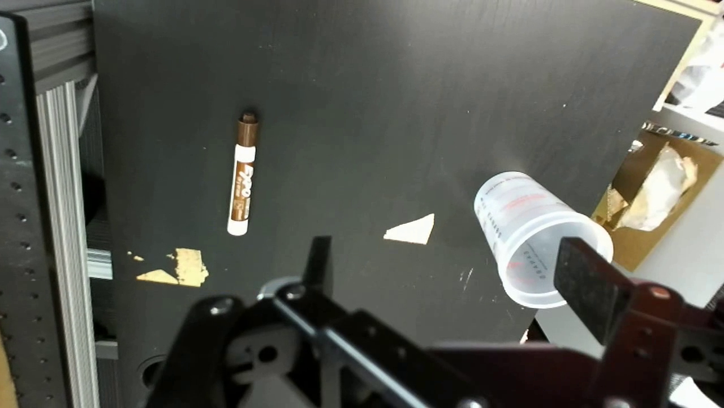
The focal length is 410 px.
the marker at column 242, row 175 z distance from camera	0.383 m
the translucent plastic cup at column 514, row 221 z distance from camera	0.353 m
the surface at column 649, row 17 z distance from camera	0.359 m
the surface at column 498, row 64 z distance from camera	0.366 m
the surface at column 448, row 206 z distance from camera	0.435 m
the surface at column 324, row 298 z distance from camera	0.114 m
